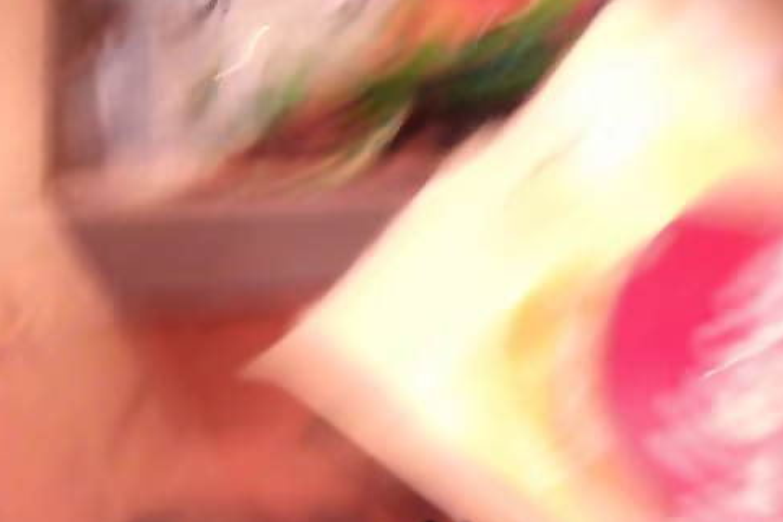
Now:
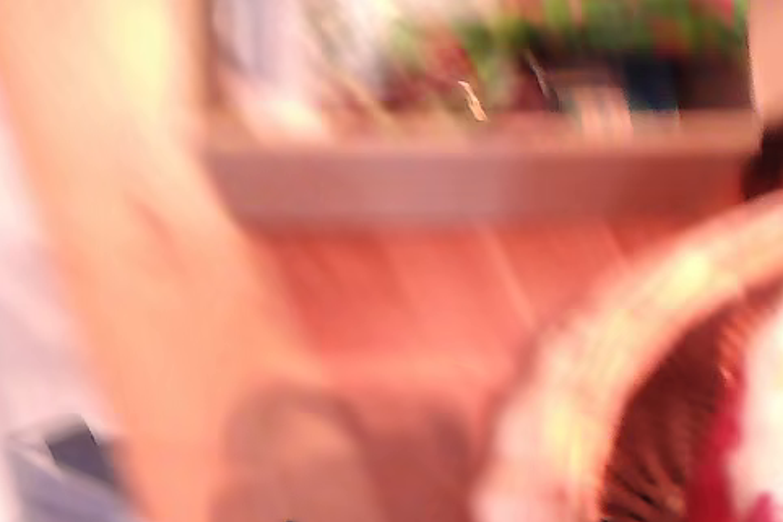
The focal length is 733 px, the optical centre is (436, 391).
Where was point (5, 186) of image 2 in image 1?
out of view
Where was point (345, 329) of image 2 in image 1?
[242, 407]
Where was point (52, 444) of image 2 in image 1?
out of view
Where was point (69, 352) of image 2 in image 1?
out of view
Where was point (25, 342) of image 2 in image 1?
out of view
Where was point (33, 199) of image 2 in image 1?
out of view
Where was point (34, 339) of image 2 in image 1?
out of view
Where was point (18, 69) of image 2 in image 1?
out of view
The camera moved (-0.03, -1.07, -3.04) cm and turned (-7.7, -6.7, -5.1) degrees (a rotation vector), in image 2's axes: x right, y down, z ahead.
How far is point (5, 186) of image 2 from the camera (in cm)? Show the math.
In image 1: out of view, so can't triangulate
Depth by eye ≈ 33.3 cm
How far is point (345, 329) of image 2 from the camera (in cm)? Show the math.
In image 1: (242, 407)
Lens distortion: small
With the camera's turn undone = (242, 407) rotated by (7.7, 6.7, 5.1) degrees = (334, 296)
Shift in y = 296 - 329 = -33 px
Pixels from centre = 296 - 391 = -95 px
Depth = (focal length * move down - pixels from centre * move ahead) / shift = (733 * (-1.07) - (-95) * (-3.04)) / (-33) = (-784.31 - 288.8) / (-33) = -1073.11 / (-33) = 32.5 cm
